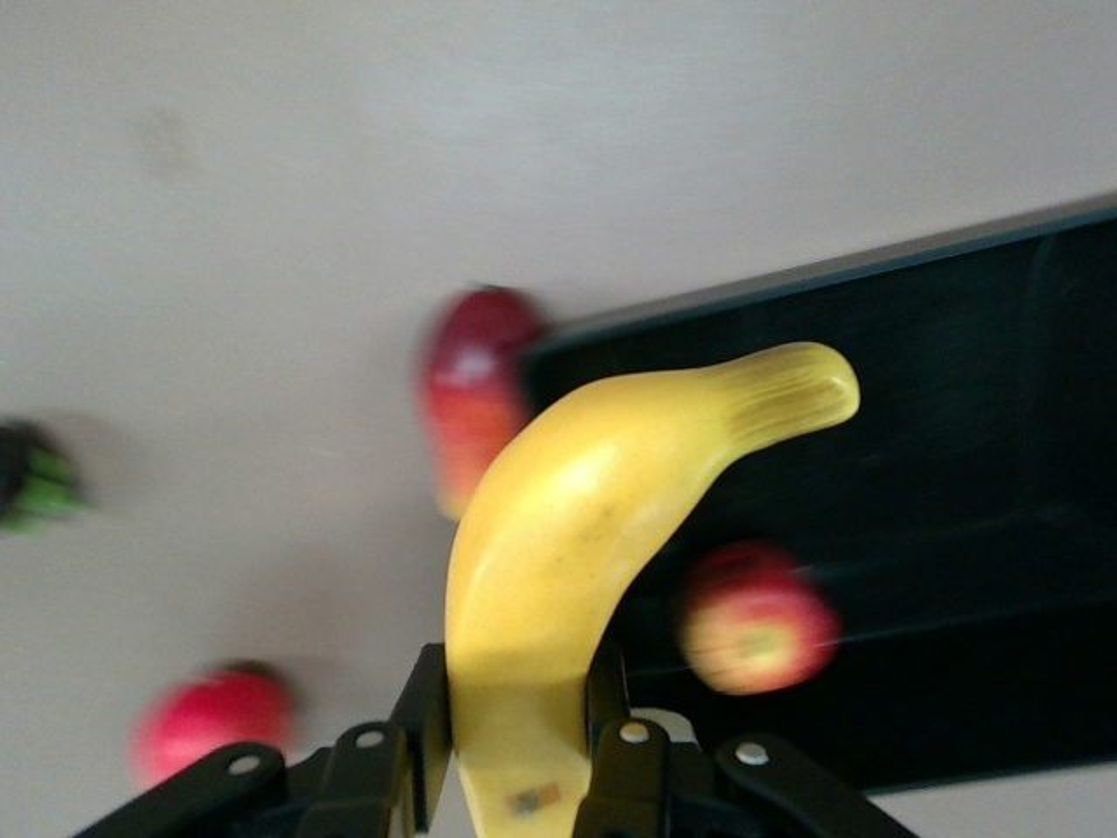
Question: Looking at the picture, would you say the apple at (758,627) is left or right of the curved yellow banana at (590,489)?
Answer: Right

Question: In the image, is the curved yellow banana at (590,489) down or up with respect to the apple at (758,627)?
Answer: Up

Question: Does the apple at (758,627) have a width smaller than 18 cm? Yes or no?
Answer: Yes

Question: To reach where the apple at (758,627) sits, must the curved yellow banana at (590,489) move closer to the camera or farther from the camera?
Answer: Farther

